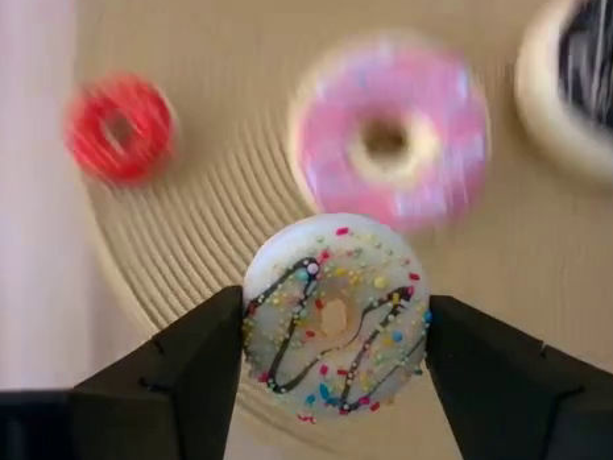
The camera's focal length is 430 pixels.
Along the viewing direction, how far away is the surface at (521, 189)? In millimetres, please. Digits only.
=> 188
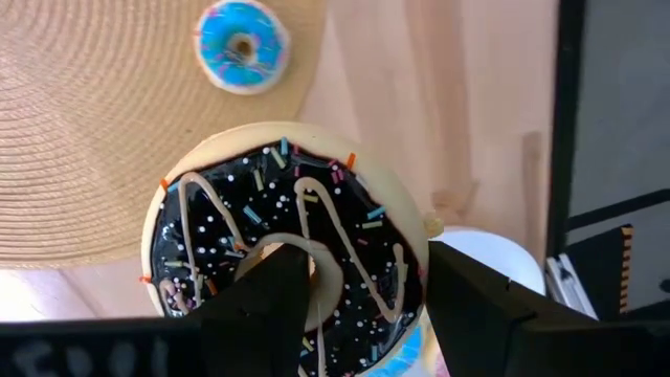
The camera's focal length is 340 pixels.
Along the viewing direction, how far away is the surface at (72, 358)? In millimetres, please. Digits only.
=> 35
